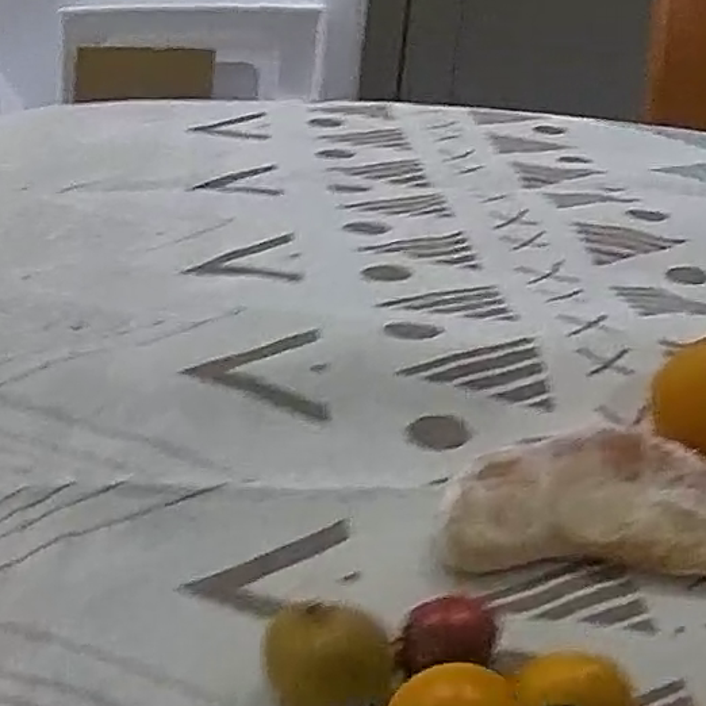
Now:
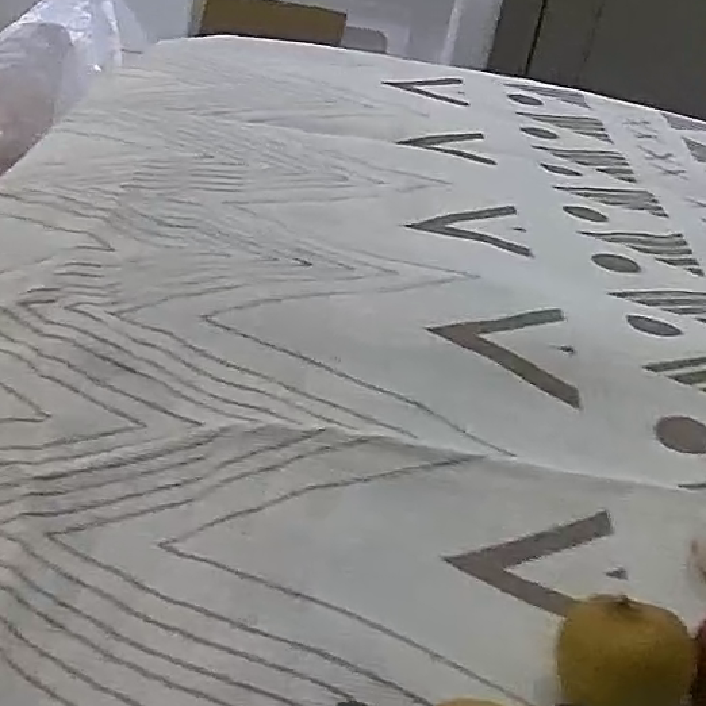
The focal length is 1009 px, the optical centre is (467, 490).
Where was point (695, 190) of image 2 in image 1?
[489, 184]
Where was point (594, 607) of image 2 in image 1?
[292, 614]
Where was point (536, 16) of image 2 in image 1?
[401, 24]
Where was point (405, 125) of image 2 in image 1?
[200, 169]
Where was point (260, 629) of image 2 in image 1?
[7, 671]
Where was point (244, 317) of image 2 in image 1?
[17, 387]
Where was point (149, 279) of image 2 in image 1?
out of view
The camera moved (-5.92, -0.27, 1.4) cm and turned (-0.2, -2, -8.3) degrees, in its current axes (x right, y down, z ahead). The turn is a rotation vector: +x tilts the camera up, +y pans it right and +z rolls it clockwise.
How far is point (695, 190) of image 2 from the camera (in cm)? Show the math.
Match in image 1: (489, 184)
Lens distortion: too large to triangulate
Depth ≈ 45.8 cm
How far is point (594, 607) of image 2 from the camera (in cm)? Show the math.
Match in image 1: (292, 614)
Lens distortion: small
Without the rotation = (292, 614) rotated by (0.2, 2, 8.3) degrees = (312, 586)
Disparity in x = 312 - 594 = -282 px
Pixels from centre = 312 - 467 = -155 px
Depth = (focal length × move right - pixels from centre × move ahead) / disparity = (1009 × (-5.92) - (-155) × 1.4) / (-282) = (-5973.28 - (-217)) / (-282) = -5756.28 / (-282) = 20.4 cm
